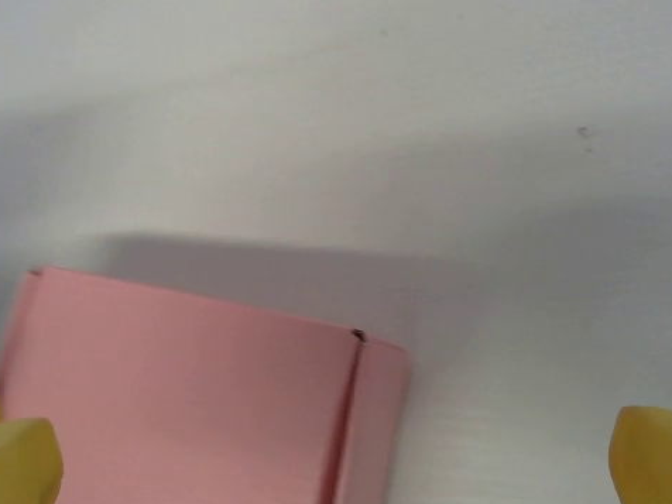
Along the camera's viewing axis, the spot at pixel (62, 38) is 32.3 cm out.
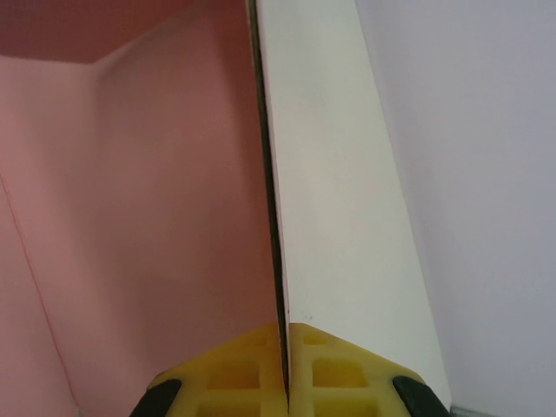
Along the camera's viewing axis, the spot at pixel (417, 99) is 43.8 cm out.
